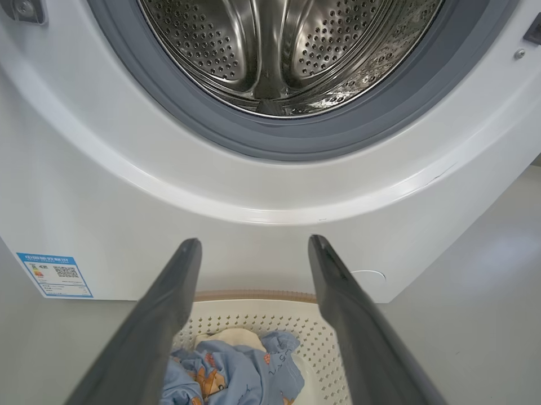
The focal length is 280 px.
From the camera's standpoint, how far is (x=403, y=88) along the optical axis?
26.6cm

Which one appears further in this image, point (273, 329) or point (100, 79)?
point (273, 329)

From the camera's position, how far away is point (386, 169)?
304mm

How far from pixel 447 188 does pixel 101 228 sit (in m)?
0.37

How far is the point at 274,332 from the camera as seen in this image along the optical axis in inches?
15.09

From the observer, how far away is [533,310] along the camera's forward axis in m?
0.60

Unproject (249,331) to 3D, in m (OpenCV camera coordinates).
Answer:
(-0.027, 0.163, 0.359)

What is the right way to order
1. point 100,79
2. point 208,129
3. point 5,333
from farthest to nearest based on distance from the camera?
1. point 5,333
2. point 208,129
3. point 100,79

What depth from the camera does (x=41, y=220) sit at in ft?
0.89

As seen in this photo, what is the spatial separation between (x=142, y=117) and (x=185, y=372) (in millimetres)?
254

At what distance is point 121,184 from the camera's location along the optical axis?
9.82 inches

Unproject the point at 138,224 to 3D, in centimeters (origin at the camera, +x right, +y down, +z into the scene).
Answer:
(-13.7, 2.3, 28.9)

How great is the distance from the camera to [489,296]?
0.60 metres

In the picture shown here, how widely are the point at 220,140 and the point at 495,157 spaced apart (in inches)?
10.87

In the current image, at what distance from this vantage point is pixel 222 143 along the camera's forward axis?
250mm

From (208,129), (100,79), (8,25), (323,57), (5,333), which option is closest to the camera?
(8,25)

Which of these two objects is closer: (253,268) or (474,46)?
(474,46)

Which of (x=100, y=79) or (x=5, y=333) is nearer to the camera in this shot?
(x=100, y=79)

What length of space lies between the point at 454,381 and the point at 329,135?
0.46 metres

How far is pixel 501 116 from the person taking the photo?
0.26 meters

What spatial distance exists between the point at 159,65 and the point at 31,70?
0.09m

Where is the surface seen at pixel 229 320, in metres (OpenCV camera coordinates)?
(-0.053, 0.149, 0.358)

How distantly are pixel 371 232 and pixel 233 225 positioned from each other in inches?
6.66
